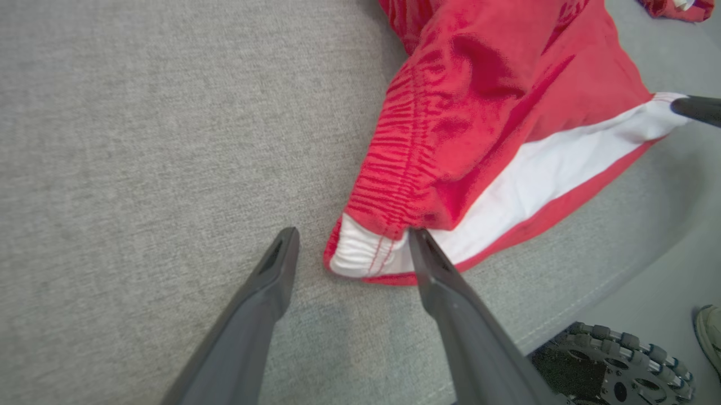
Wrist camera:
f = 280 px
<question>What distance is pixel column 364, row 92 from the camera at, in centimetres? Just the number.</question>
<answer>14.6</answer>
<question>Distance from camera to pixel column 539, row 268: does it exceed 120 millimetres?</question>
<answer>Yes.</answer>
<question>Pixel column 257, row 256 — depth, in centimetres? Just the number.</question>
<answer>11.1</answer>
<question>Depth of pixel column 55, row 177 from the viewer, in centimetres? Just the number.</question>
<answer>9.5</answer>
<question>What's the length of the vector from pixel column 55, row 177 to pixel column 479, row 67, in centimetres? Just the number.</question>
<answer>15.8</answer>
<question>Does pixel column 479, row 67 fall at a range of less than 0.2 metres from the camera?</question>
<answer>Yes.</answer>
